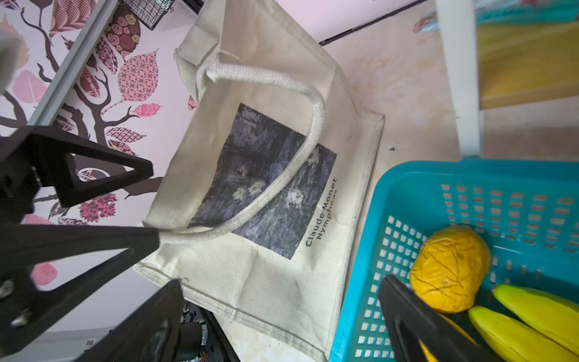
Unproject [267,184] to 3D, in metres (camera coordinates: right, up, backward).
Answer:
(-0.017, -0.014, -0.245)

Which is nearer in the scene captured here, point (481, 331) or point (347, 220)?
point (481, 331)

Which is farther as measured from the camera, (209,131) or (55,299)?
(209,131)

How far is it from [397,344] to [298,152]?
179 millimetres

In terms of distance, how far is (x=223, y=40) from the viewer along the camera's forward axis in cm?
17.3

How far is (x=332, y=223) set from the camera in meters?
0.323

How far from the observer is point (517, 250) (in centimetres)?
19.2

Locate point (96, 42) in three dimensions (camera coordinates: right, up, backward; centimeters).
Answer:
(-46.0, 30.3, -50.6)

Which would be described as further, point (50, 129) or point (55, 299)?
point (50, 129)

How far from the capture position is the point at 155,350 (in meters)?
0.079

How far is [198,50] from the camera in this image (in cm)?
24.8

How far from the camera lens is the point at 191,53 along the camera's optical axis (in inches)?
9.93

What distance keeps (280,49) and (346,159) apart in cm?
18.0

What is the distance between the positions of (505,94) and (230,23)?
0.198 meters

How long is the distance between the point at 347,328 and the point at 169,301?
0.162 meters

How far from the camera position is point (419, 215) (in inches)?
8.62

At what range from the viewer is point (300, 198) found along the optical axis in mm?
284

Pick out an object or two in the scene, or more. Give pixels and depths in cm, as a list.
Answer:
- white rack (458,78): 11.1 cm
